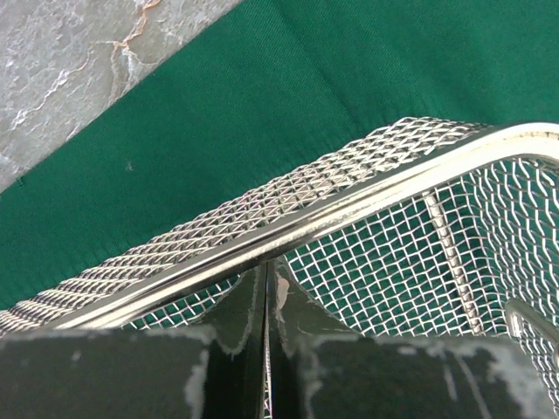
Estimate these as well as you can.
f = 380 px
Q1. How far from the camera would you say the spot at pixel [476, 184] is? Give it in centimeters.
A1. Approximately 14.3 cm

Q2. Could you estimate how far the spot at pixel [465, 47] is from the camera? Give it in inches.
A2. Approximately 5.4 in

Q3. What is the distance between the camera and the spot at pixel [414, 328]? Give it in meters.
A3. Approximately 0.168 m

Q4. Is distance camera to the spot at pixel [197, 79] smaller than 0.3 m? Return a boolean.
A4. True

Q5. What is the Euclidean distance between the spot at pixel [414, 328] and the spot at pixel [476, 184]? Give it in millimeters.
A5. Approximately 69 mm

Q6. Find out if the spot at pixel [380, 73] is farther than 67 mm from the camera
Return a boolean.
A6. True

